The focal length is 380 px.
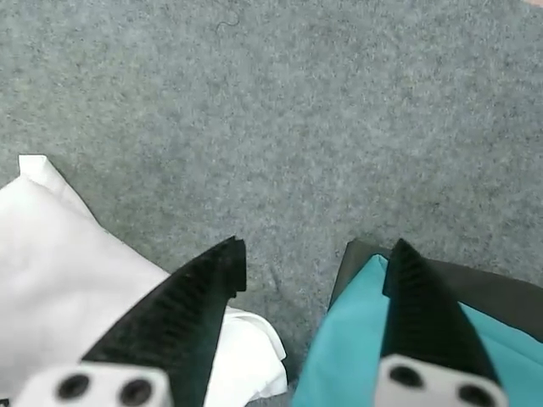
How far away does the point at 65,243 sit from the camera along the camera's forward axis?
22.9 centimetres

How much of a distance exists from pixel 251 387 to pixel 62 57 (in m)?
0.248

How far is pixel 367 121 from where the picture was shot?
0.267 metres

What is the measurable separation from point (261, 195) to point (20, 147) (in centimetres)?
16.1

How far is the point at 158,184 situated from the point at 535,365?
0.258 meters

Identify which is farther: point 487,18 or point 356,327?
point 487,18

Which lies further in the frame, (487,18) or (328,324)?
(487,18)

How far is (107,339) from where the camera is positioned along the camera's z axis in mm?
86

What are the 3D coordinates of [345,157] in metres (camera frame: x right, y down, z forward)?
(0.054, -0.028, 0.264)

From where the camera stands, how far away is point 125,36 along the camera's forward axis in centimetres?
26.3

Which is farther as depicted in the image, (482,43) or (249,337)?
(482,43)

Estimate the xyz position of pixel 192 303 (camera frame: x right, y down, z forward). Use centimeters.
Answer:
(-2.0, 2.8, 10.1)

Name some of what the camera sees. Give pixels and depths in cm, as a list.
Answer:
- teal shirt (348, 348): 22.7 cm
- dark shirt (492, 292): 25.0 cm

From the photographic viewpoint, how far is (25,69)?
0.258 m

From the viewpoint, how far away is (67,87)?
25.8cm

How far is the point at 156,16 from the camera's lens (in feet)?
0.869

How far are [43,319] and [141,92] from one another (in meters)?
0.153

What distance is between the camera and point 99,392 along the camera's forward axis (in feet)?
0.233
